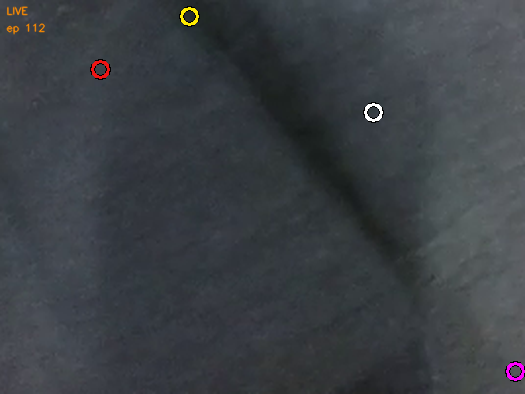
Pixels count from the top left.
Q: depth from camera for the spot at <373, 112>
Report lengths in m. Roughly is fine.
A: Around 0.09 meters.
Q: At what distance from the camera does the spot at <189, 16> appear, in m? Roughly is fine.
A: Around 0.08 meters.
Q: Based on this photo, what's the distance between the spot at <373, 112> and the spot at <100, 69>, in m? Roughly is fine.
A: Around 0.04 meters.
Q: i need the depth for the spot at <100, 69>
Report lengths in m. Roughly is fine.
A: Around 0.08 meters.
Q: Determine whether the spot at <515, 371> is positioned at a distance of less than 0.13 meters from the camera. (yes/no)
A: Yes.
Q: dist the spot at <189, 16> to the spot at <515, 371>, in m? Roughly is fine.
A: Around 0.07 meters.
